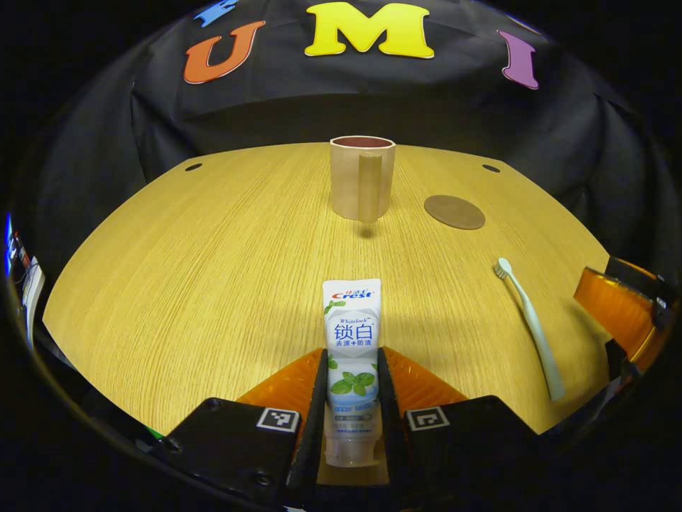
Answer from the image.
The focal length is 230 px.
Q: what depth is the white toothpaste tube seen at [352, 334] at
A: 12.8 centimeters
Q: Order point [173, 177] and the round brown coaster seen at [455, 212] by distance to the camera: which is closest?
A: the round brown coaster seen at [455, 212]
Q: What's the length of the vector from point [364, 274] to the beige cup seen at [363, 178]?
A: 10.2 centimeters
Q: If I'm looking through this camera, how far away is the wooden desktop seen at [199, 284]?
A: 19.6 centimeters
